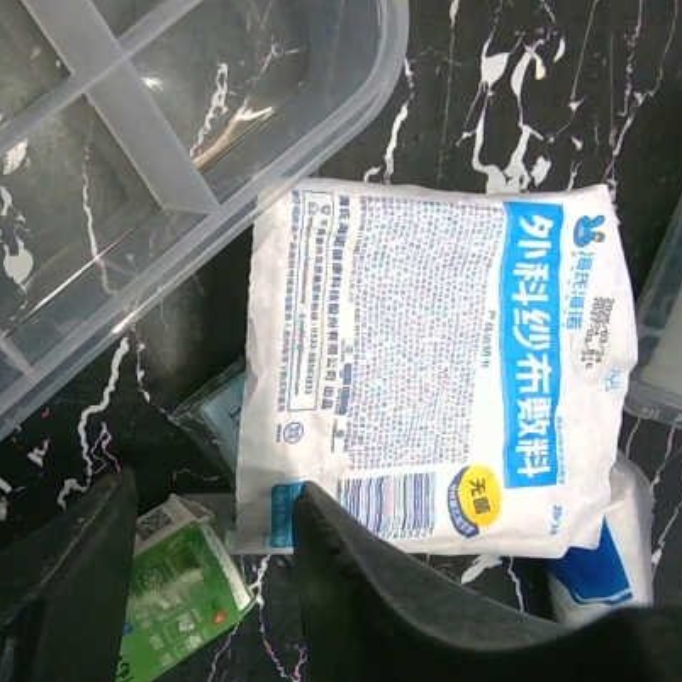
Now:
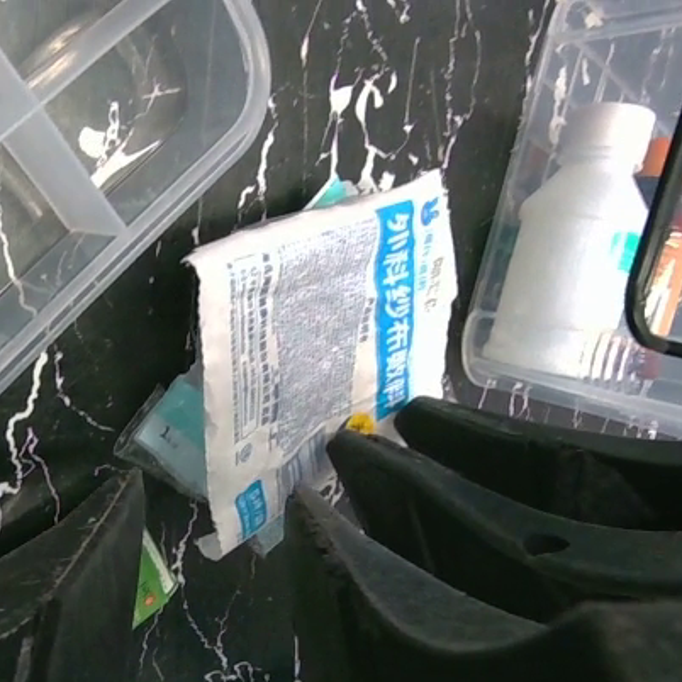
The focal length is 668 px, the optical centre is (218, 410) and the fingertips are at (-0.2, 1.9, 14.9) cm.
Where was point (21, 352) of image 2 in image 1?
[92, 336]
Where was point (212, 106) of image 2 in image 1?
[337, 69]
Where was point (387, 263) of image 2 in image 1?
[519, 274]
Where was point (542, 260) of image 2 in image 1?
out of view
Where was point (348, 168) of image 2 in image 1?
[495, 151]
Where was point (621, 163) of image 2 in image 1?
out of view
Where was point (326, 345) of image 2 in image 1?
[432, 354]
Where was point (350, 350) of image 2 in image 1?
[467, 374]
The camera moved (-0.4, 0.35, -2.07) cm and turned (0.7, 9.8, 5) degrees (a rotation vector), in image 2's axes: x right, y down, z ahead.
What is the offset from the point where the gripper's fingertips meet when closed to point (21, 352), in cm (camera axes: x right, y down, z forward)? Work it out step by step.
Match in image 1: (92, 336)
Lens distortion: small
With the camera's turn undone = (92, 336) rotated by (-0.7, -9.8, -5) degrees = (-37, 358)
Shift in x = -37 − 21 = -58 px
Pixels from centre = -37 − 218 = -255 px
Depth = (focal length × move right − pixels from centre × move ahead) / shift = (668 × (-0.4) − (-255) × (-2.07)) / (-58) = (-267.2 − 527.85) / (-58) = -795.05 / (-58) = 13.7 cm
Right of the camera = (x − centre x) × depth / focal length = (21 − 218) × 13.7 / 668 = -4.0 cm
Down from the camera = (y − centre y) × depth / focal length = (352 − 410) × 13.7 / 668 = -1.2 cm
From the fingertips = (right, down, depth) − fingertips = (-4.0, -1.2, 13.7) − (-0.2, 1.9, 14.9) = (-3.8, -3.1, -1.2) cm
Would the fingertips close on that exact spot? no
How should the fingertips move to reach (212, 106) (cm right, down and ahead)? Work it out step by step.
Match in image 1: (337, 69)
Lens distortion: small
With the camera's turn undone = (337, 69) rotated by (-0.7, -9.8, -5) degrees = (192, 79)
Shift in y = 79 − 106 = -27 px
Pixels from centre = 79 − 410 = -331 px
Depth = (focal length × move down − pixels from centre × move ahead) / shift = (668 × 0.35 − (-331) × (-2.07)) / (-27) = (233.8 − 685.17) / (-27) = -451.37 / (-27) = 16.7 cm
Right of the camera = (x − centre x) × depth / focal length = (212 − 218) × 16.7 / 668 = -0.1 cm
Down from the camera = (y − centre y) × depth / focal length = (106 − 410) × 16.7 / 668 = -7.6 cm
From the fingertips = (right, down, depth) − fingertips = (-0.1, -7.6, 16.7) − (-0.2, 1.9, 14.9) = (0.1, -9.5, 1.8) cm
Would the fingertips close on that exact spot? no
